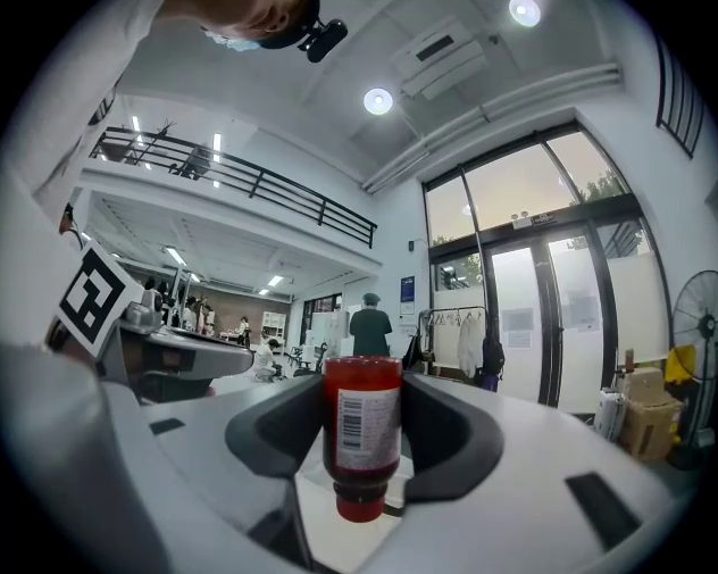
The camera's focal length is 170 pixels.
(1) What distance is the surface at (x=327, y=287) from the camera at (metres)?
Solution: 5.5
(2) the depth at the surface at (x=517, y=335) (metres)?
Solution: 1.7
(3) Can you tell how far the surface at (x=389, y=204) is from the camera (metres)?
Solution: 4.0
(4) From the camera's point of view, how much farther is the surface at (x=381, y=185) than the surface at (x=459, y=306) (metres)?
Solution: 1.6
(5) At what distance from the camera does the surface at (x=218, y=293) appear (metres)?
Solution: 5.7
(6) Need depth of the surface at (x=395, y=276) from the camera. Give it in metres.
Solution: 3.4
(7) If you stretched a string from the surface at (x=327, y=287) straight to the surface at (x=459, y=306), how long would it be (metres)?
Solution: 4.0
